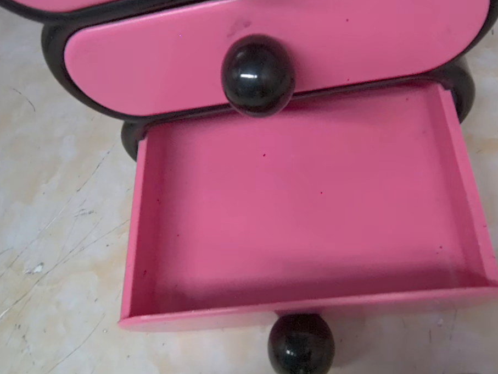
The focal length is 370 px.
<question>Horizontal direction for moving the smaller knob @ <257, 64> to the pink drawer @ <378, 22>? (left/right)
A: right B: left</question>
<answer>A: right</answer>
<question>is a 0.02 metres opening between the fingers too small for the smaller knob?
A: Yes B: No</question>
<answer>A: Yes</answer>
